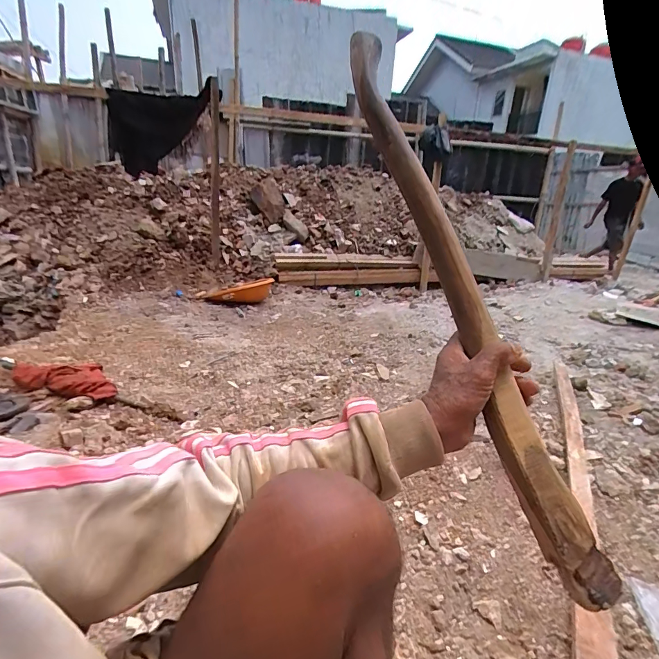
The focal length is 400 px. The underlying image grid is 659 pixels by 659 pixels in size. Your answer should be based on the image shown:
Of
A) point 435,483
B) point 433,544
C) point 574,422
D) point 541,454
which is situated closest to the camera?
point 541,454

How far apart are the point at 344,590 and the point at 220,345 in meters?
1.678

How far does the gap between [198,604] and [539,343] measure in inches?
104.78

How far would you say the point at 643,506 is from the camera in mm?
1040

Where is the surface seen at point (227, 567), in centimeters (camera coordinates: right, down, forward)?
(-7.6, 17.7, 29.8)

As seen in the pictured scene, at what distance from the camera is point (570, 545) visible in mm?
365

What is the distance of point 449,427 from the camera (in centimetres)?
37.7

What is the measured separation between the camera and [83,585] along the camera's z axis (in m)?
0.218

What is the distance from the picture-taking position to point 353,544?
267 millimetres

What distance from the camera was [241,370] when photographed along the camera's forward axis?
64.97 inches

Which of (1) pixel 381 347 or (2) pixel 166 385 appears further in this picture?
(1) pixel 381 347

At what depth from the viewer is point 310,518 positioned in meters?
0.270

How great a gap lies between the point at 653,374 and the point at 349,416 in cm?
234.3

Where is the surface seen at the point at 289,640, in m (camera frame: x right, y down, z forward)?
(-0.026, 0.203, 0.261)

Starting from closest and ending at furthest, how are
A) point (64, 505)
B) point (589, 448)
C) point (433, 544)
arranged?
point (64, 505), point (433, 544), point (589, 448)

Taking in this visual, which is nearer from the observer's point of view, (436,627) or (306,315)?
(436,627)

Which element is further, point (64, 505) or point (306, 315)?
point (306, 315)

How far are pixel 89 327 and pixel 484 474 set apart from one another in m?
1.854

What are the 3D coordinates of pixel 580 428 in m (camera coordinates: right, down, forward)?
(0.838, 0.329, 1.331)

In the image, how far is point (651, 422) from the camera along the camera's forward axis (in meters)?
1.424

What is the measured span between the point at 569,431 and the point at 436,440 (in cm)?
116.5

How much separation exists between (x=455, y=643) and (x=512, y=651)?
3.88 inches

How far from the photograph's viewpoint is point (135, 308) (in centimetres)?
226.2
